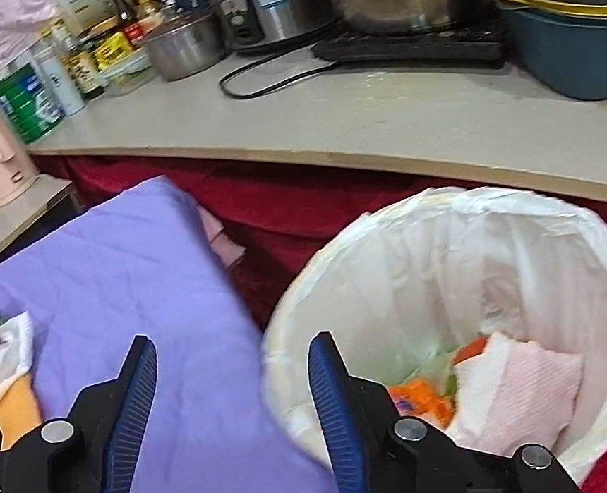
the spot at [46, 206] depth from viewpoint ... 738 millimeters
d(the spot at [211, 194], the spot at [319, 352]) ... 598 millimeters
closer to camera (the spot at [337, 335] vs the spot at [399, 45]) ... the spot at [337, 335]
